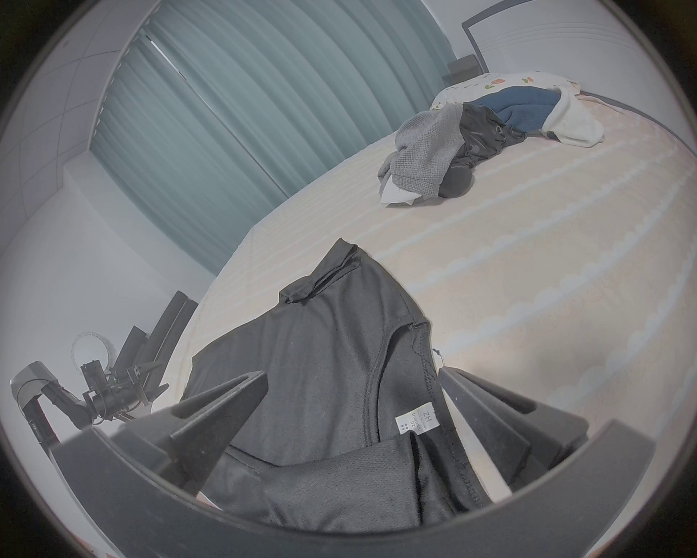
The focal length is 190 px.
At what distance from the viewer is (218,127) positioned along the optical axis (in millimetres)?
1010

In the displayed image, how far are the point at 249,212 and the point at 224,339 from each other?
156.5cm

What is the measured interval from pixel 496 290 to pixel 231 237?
221.9 cm

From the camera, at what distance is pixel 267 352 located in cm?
27.8

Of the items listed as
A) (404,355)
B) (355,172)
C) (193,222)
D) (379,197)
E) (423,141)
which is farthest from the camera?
(193,222)

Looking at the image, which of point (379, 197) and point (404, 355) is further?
point (379, 197)

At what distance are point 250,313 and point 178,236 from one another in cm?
231.2

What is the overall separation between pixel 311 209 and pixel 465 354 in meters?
0.666

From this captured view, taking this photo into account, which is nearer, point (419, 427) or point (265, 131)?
point (419, 427)

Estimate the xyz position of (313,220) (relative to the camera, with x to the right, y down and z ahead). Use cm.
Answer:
(-10.7, -18.5, 56.7)

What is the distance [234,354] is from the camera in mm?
333

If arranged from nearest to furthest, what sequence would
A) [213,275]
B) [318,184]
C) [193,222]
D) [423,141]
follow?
1. [423,141]
2. [318,184]
3. [193,222]
4. [213,275]

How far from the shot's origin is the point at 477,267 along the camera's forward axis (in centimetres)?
17.5

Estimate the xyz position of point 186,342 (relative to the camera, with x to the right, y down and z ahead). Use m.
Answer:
(-0.712, 0.276, 0.641)

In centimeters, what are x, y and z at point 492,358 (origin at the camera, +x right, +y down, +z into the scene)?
(11.5, 6.2, 12.0)

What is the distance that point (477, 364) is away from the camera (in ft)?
0.409

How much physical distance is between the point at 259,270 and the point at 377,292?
1.540 ft

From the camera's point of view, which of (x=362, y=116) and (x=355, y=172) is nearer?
(x=355, y=172)

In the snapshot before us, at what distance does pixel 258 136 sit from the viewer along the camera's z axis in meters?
1.115

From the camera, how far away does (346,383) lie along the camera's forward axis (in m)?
0.175

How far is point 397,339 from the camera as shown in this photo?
174 mm

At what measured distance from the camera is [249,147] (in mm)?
1169

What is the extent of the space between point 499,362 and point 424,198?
0.908 ft
